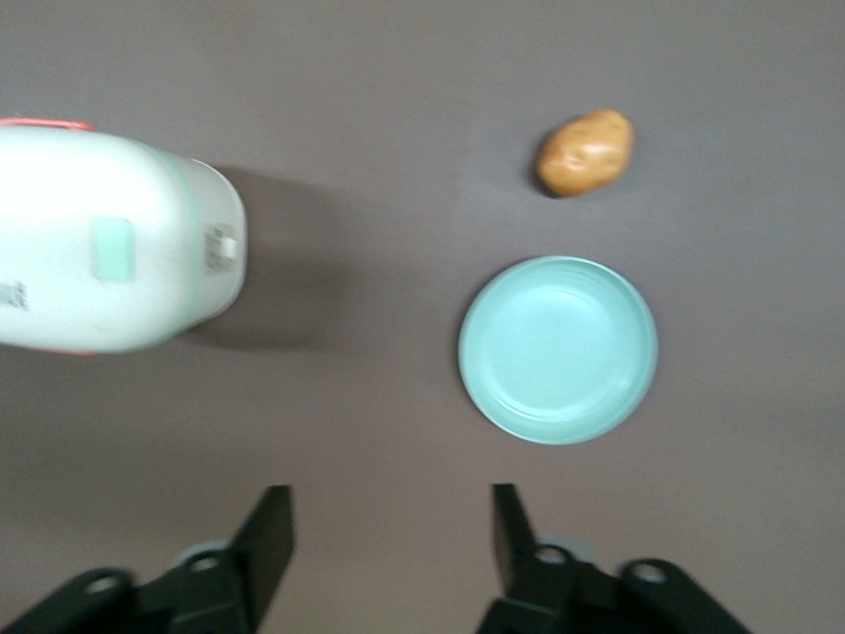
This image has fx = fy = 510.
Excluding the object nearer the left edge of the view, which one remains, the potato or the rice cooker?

the potato

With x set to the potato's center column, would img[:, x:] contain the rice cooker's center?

no

